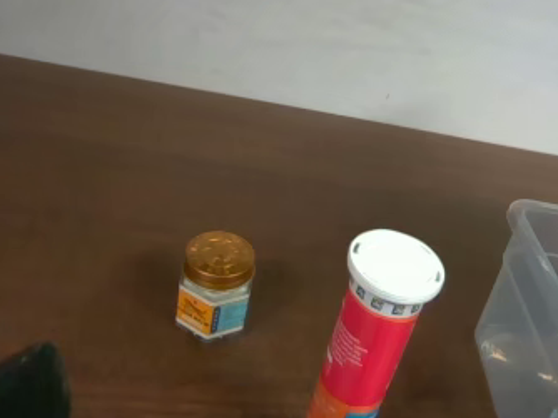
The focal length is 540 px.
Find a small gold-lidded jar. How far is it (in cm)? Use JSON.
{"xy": [219, 253], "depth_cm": 30.0}
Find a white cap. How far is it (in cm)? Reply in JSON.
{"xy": [393, 265], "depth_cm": 18.1}
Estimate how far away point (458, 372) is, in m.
0.338
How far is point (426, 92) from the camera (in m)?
0.635
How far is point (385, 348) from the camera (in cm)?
18.1
